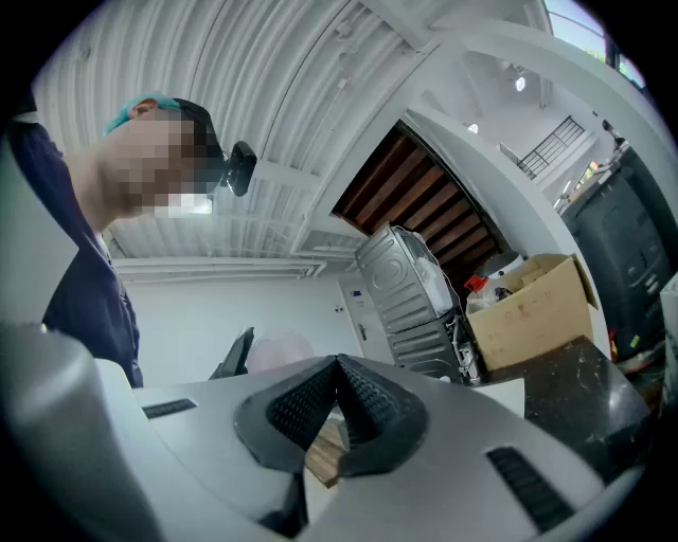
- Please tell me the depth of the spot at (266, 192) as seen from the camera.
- 159.9cm
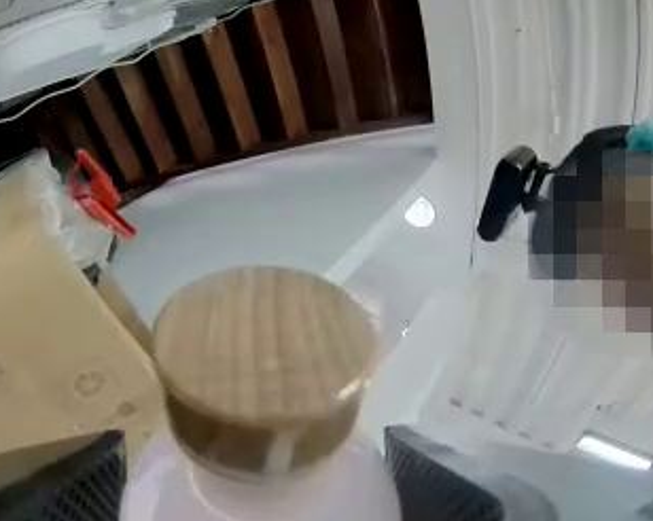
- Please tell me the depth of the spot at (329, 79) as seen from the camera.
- 148.2cm
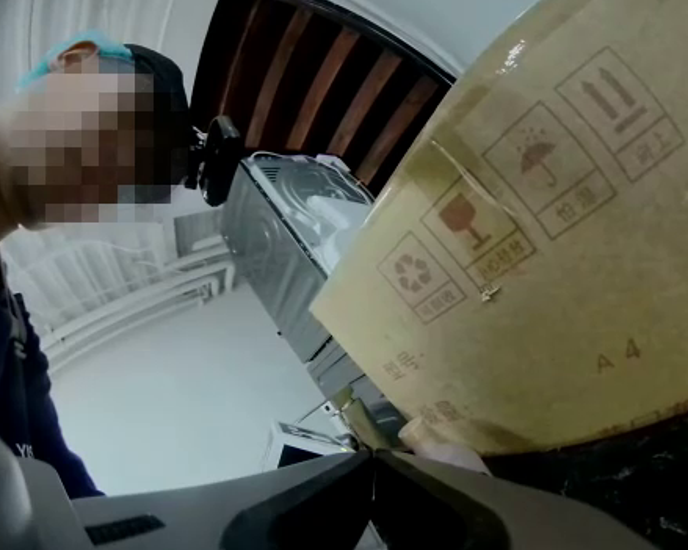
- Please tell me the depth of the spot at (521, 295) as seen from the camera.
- 13.8cm
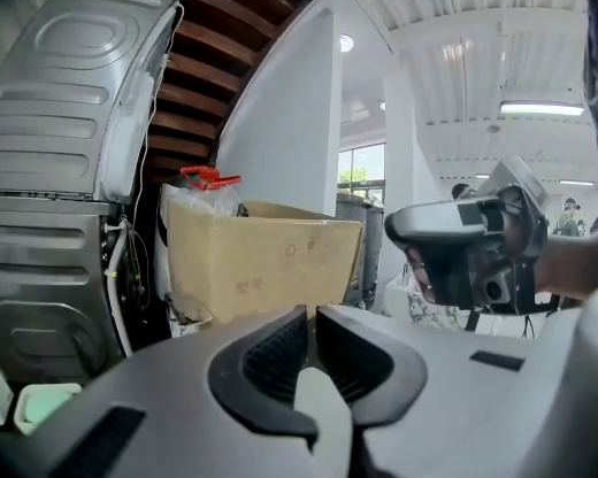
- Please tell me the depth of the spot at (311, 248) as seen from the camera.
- 42.1cm
